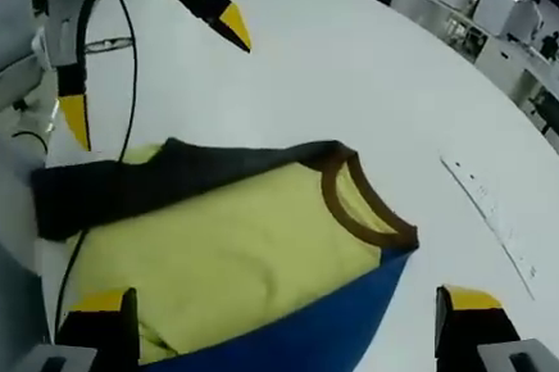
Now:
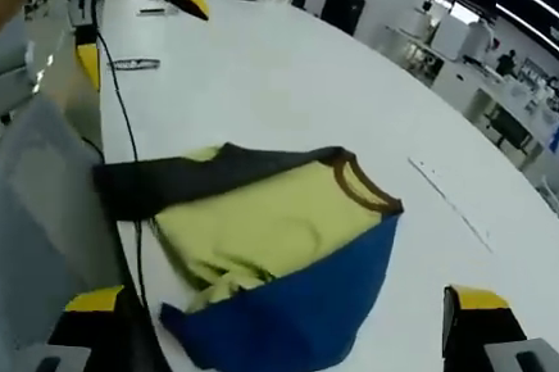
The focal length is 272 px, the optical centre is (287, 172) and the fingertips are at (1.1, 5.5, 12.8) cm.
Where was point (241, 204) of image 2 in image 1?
[174, 228]
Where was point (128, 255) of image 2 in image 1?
[47, 290]
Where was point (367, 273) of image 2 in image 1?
[339, 345]
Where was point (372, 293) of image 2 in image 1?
[345, 369]
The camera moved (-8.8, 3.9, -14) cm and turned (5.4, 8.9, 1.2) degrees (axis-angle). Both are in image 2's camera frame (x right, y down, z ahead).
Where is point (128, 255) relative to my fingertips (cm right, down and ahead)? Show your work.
Same point in image 1: (47, 290)
Lens distortion: too large to triangulate
Depth by eye ≈ 27.1 cm
Right of the camera ≈ -18.7 cm
Down from the camera ≈ 9.9 cm
Offset = (right, down, depth) - fingertips = (-18.7, 9.9, 27.1) - (1.1, 5.5, 12.8) = (-19.8, 4.4, 14.3) cm
Between the fingers? no
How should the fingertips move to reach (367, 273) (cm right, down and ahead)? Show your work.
Same point in image 1: (339, 345)
Lens distortion: too large to triangulate
Depth by eye ≈ 32.2 cm
Right of the camera ≈ 10.3 cm
Down from the camera ≈ 13.1 cm
Offset = (right, down, depth) - fingertips = (10.3, 13.1, 32.2) - (1.1, 5.5, 12.8) = (9.2, 7.6, 19.4) cm
Between the fingers? no
